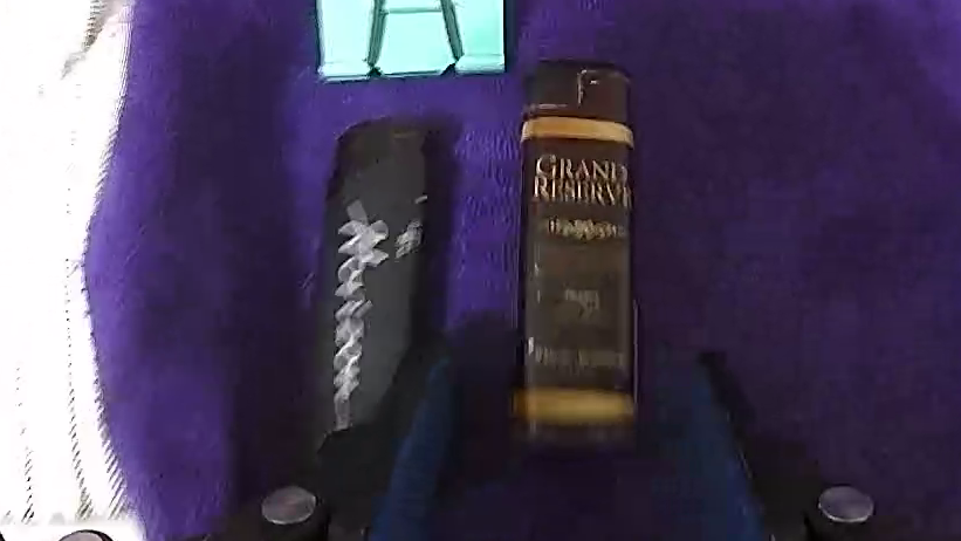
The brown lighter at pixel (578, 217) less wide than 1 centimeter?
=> No.
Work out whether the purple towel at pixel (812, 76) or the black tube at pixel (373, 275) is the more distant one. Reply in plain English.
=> My answer is the purple towel.
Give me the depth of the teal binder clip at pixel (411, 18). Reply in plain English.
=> Depth: 15.2 centimeters.
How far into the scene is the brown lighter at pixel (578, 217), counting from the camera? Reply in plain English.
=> Somewhere near 13.8 centimeters.
